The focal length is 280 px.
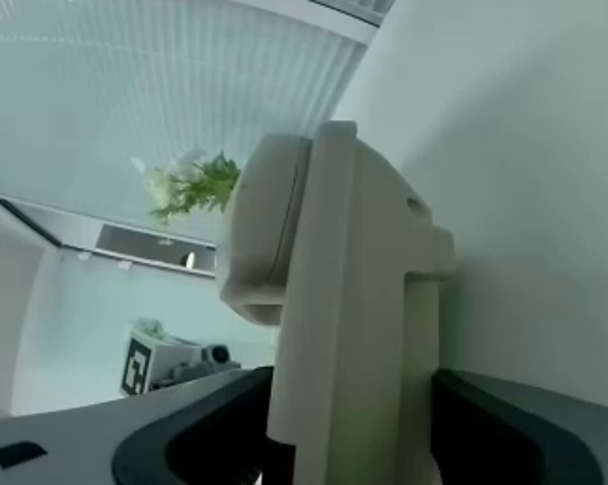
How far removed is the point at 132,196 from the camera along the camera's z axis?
93.5 cm

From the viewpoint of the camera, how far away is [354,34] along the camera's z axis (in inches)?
13.76

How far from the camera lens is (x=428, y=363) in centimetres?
8.5

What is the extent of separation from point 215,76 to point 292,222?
1.717 ft

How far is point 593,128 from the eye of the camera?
6.1 cm

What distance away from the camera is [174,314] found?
1.917 meters

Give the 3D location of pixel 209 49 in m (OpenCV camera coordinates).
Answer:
(-0.172, -0.327, 0.427)

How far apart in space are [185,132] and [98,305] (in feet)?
5.801

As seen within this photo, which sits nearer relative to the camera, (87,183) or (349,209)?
(349,209)

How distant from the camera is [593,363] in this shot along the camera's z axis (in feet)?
0.182

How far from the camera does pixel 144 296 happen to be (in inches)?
74.67

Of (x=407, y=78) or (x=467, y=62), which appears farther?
(x=407, y=78)

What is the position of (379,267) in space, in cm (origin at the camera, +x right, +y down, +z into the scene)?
(2.2, 0.8, 8.0)

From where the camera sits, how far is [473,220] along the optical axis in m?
0.120

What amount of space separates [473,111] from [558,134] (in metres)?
0.059

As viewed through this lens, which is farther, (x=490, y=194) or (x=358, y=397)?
(x=490, y=194)

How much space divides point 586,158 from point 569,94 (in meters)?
0.028
